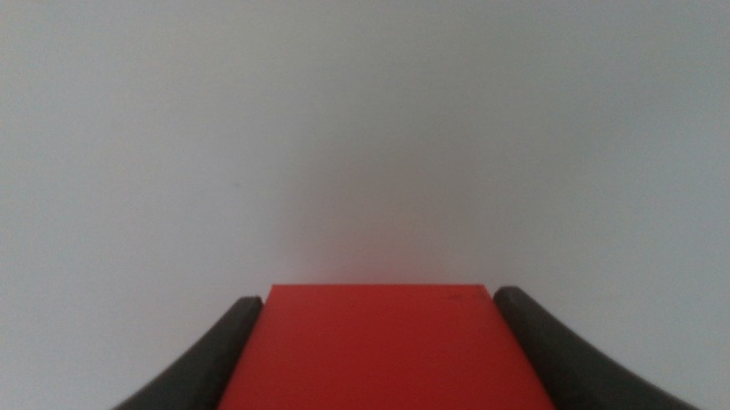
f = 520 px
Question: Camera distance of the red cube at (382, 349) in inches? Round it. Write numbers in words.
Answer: four inches

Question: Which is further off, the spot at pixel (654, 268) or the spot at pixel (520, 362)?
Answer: the spot at pixel (654, 268)

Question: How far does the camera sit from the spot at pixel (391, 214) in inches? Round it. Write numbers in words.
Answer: six inches

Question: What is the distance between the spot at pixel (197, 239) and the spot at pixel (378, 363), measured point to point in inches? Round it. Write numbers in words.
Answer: three inches

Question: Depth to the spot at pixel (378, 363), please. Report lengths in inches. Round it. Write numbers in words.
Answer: four inches

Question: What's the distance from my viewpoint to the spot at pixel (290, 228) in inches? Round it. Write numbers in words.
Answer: six inches

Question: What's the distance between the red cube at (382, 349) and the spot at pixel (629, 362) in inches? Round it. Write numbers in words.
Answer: four inches

